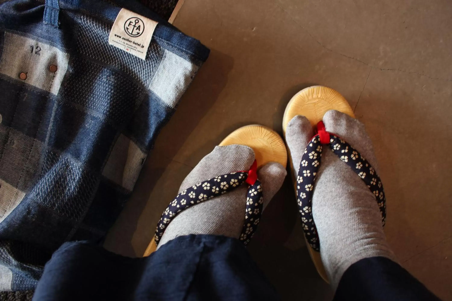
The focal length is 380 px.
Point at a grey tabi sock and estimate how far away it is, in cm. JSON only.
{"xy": [341, 197], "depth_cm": 45.7}
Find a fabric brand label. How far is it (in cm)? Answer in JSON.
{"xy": [132, 33], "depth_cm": 43.5}
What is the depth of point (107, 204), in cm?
48.4
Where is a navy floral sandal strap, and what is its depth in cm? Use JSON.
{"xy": [313, 171], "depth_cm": 47.0}
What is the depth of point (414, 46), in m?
0.514
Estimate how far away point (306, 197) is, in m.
0.470
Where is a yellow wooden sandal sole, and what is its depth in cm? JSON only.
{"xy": [313, 114], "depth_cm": 50.9}
